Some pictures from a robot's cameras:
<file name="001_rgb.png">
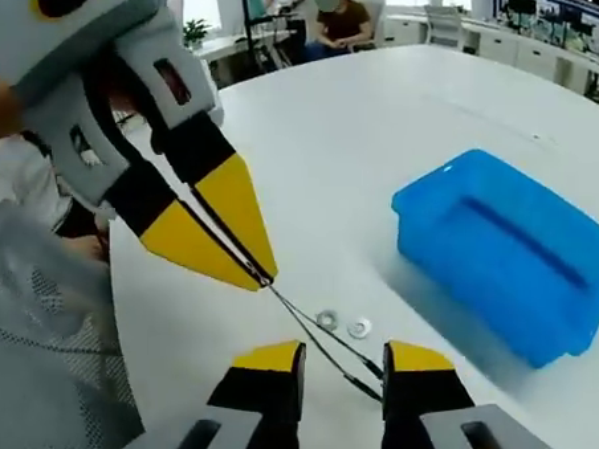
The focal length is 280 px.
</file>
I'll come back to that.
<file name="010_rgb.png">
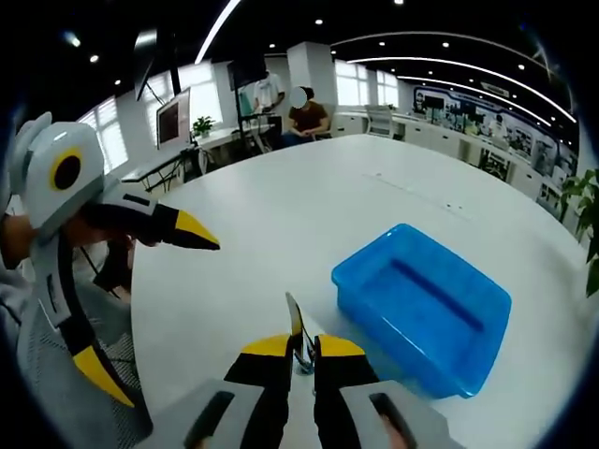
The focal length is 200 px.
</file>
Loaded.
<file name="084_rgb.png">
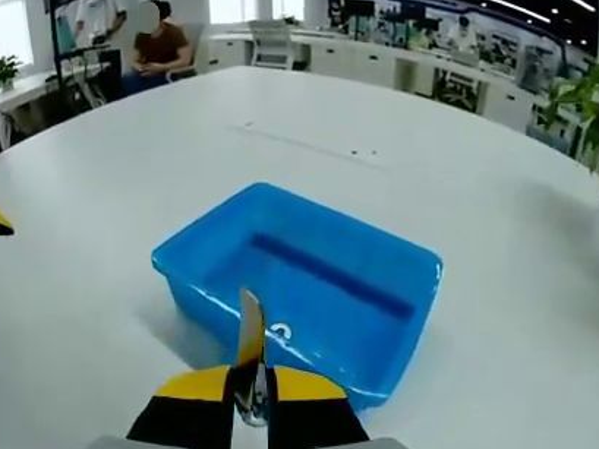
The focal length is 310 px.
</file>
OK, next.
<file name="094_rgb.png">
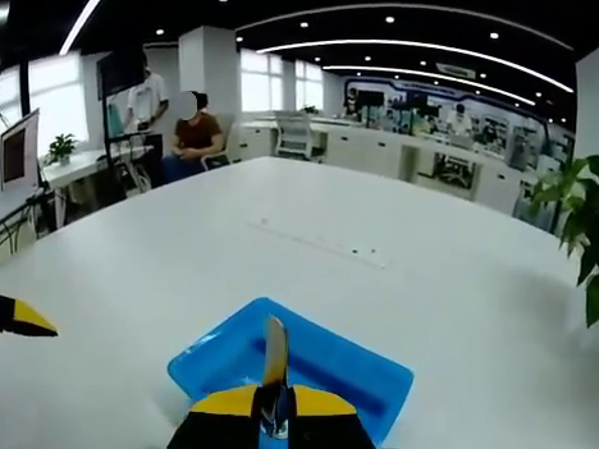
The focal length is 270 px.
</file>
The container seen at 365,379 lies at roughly 20.6 centimeters from the camera.
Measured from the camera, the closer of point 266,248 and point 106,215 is point 266,248.
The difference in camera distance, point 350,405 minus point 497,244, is -43.1 centimeters.
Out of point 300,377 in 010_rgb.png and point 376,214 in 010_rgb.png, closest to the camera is point 300,377 in 010_rgb.png.
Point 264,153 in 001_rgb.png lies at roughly 37.5 centimeters from the camera.
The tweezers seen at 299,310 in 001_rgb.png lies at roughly 20.3 centimeters from the camera.
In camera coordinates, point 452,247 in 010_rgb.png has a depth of 24.8 centimeters.
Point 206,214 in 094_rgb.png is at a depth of 58.8 centimeters.
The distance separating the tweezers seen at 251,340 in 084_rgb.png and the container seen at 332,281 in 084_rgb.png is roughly 16.8 centimeters.
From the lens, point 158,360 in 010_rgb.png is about 14.9 centimeters away.
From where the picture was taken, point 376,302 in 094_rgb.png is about 34.3 centimeters away.
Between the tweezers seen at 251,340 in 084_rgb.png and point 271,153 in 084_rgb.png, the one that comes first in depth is the tweezers seen at 251,340 in 084_rgb.png.
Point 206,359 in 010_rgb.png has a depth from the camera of 15.9 centimeters.
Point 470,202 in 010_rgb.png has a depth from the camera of 34.8 centimeters.
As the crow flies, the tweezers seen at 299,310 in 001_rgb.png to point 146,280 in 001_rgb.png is 16.0 centimeters.
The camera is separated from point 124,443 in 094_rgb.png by 14.0 centimeters.
